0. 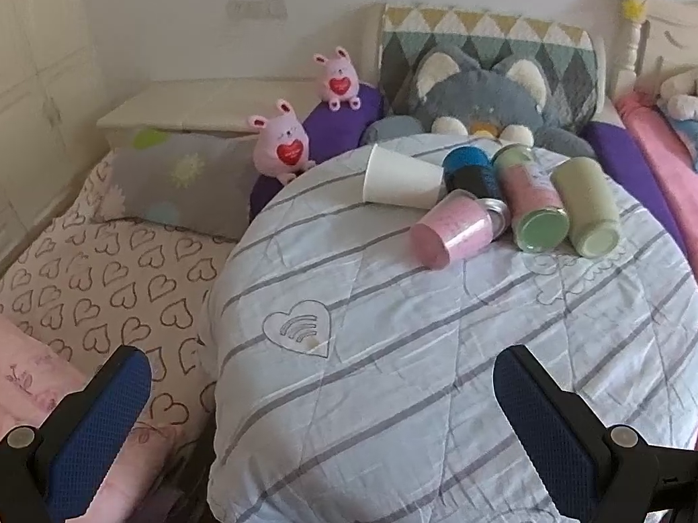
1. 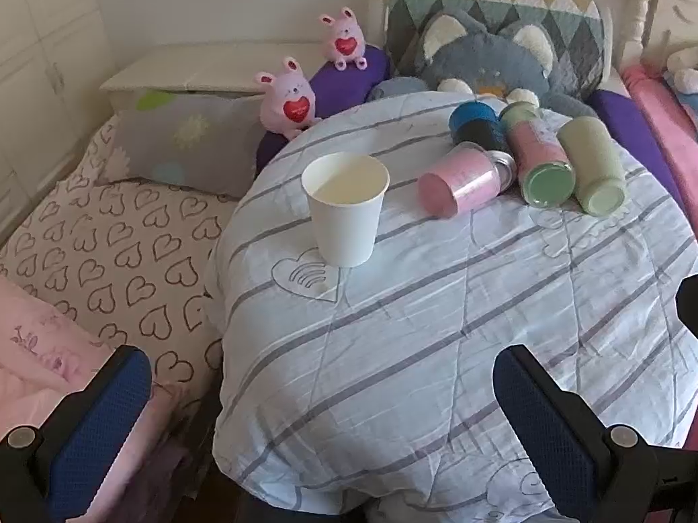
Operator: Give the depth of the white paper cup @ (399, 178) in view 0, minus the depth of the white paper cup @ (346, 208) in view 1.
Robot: 14.5 centimeters.
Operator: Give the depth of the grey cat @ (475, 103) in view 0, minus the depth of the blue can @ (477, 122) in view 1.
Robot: 54.1 centimeters.
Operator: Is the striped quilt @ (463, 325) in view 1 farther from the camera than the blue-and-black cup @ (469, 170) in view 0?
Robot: Nope.
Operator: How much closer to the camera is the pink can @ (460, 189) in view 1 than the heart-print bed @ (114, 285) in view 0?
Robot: 65.1 centimeters.
